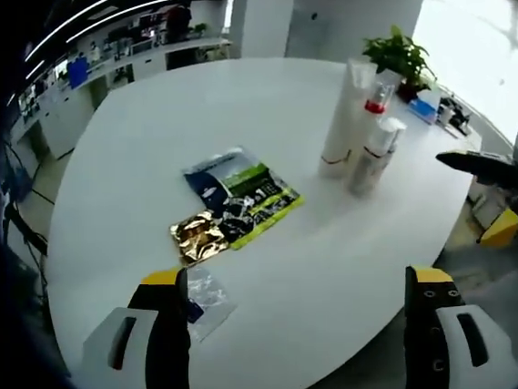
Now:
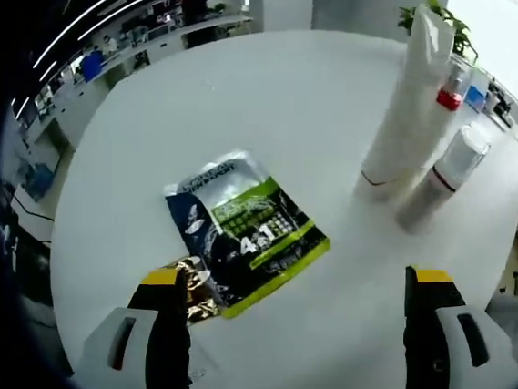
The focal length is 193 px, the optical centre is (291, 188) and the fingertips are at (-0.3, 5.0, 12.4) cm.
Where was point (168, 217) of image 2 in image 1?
[187, 187]
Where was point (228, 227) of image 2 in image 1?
[234, 190]
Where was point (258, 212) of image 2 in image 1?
[253, 182]
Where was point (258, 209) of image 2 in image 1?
[253, 180]
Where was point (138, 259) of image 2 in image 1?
[158, 217]
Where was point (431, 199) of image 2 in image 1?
[366, 167]
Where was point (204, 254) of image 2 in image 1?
[217, 208]
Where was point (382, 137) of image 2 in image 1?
[331, 131]
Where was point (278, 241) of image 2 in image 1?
[268, 198]
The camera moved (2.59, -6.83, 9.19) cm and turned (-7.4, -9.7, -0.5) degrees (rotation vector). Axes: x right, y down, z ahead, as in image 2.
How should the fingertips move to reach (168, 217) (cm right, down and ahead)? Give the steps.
Same point in image 1: (187, 187)
Lens distortion: too large to triangulate
Depth by eye: about 17.8 cm
Right of the camera: about -13.4 cm
Down from the camera: about 3.1 cm
From the fingertips = (right, down, depth) - fingertips = (-13.4, 3.1, 17.8) - (-0.3, 5.0, 12.4) = (-13.1, -1.9, 5.4) cm
Would closing now pinch that exact spot? no
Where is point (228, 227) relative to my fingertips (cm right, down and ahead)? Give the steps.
Same point in image 1: (234, 190)
Lens distortion: small
With the camera's turn undone = (234, 190) rotated by (7.4, 9.7, 0.5) degrees = (268, 165)
Disparity in y = 165 - 227 = -62 px
Pixels from centre = 165 - 188 = -23 px
Depth = (focal length * move down - pixels from centre * move ahead) / disparity = (193 * (-6.83) - (-23) * 9.19) / (-62) = (-1318.19 - (-211.37)) / (-62) = -1106.82 / (-62) = 17.9 cm
Right of the camera: about -6.2 cm
Down from the camera: about 3.8 cm
From the fingertips = (right, down, depth) - fingertips = (-6.2, 3.8, 17.9) - (-0.3, 5.0, 12.4) = (-5.9, -1.2, 5.5) cm
Would closing now pinch that exact spot? no
